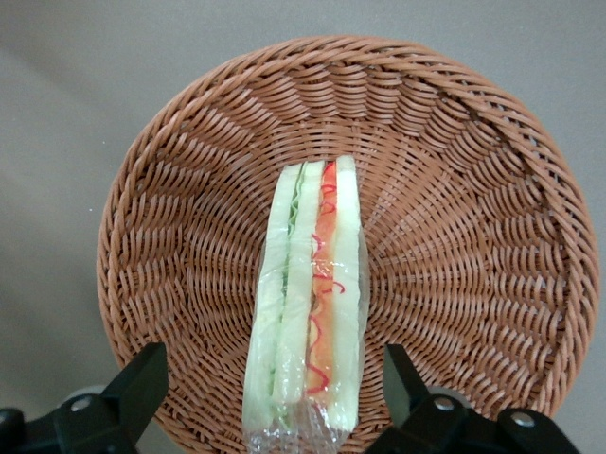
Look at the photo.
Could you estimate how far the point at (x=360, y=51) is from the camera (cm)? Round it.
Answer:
19
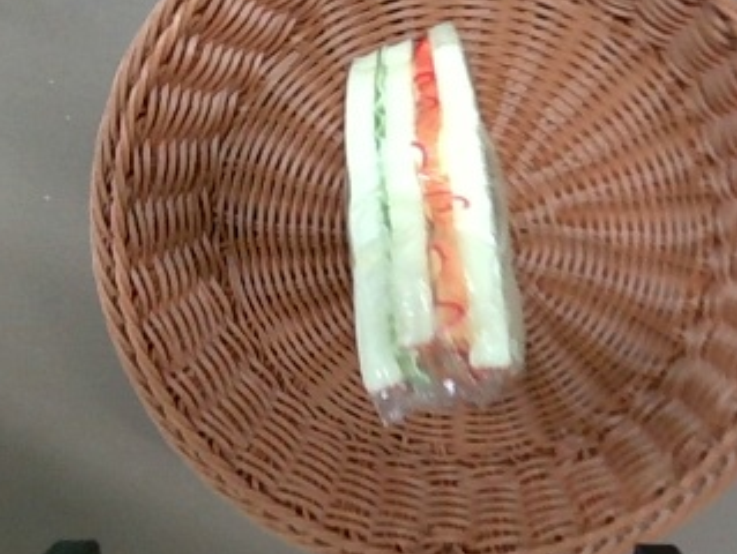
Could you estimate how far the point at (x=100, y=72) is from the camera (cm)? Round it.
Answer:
41
